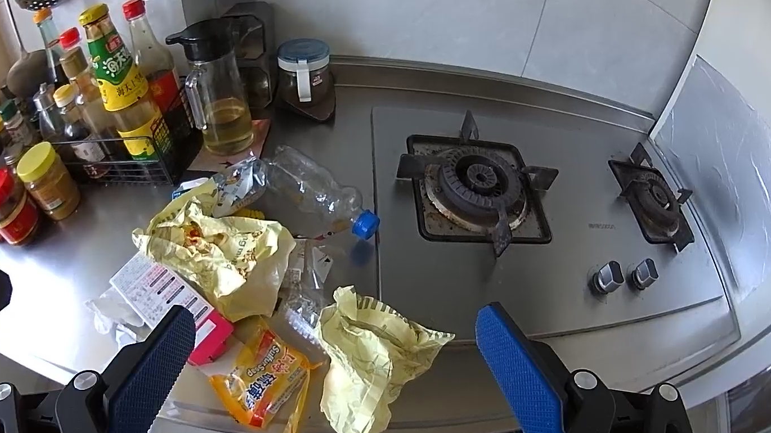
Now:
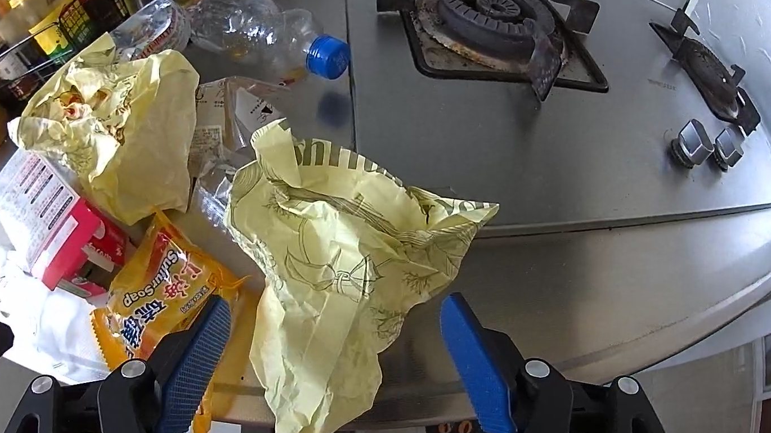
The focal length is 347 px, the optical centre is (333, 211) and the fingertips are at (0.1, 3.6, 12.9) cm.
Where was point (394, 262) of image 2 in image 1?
[400, 360]
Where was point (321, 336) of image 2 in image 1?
[371, 394]
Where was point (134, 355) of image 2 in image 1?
[256, 403]
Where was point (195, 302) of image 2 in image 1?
[295, 376]
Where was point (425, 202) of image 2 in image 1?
[417, 330]
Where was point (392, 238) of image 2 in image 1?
[399, 348]
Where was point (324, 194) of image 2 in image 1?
[367, 323]
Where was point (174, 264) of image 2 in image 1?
[277, 353]
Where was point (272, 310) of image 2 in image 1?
[335, 381]
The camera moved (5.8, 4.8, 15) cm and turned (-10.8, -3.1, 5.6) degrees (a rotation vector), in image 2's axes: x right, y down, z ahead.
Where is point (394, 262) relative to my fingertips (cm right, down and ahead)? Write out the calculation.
Match in image 1: (400, 360)
Lens distortion: too large to triangulate
Depth ≈ 14.1 cm
Right of the camera = (x − centre x) × depth ÷ focal length = (394 − 333) × 14.1 ÷ 347 = 2.5 cm
Down from the camera = (y − centre y) × depth ÷ focal length = (262 − 211) × 14.1 ÷ 347 = 2.1 cm
From the fingertips = (right, down, depth) − fingertips = (2.5, 2.1, 14.1) − (0.1, 3.6, 12.9) = (2.4, -1.5, 1.2) cm
Would closing now pinch that exact spot? no
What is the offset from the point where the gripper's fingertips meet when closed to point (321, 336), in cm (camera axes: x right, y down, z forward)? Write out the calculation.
Match in image 1: (371, 394)
Lens distortion: too large to triangulate
Depth ≈ 11.3 cm
Right of the camera = (x − centre x) × depth ÷ focal length = (321 − 333) × 11.3 ÷ 347 = -0.4 cm
Down from the camera = (y − centre y) × depth ÷ focal length = (336 − 211) × 11.3 ÷ 347 = 4.1 cm
From the fingertips = (right, down, depth) − fingertips = (-0.4, 4.1, 11.3) − (0.1, 3.6, 12.9) = (-0.5, 0.5, -1.6) cm
Would closing now pinch that exact spot? yes
